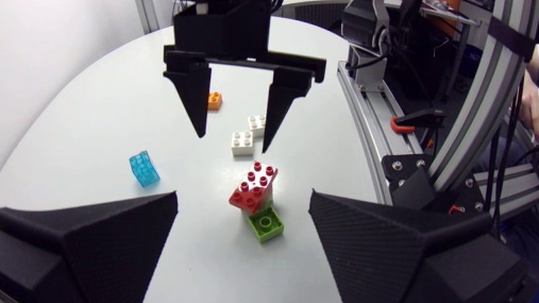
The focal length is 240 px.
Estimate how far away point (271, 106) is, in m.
0.205
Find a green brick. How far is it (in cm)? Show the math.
Position in the image: (266, 223)
Edges: (253, 230), (278, 218)
Apparent span = √((278 - 253)² + (230 - 218)²) = 28 px
Physical span ≈ 3.3 cm
Depth = focal length · physical span / apparent span = 240 · 3.3 / 28 = 28.3 cm
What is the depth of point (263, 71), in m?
0.542
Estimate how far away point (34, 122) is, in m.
0.554
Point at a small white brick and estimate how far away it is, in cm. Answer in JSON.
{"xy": [242, 137], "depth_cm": 37.0}
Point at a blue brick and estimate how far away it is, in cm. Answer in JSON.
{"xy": [145, 173], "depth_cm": 33.2}
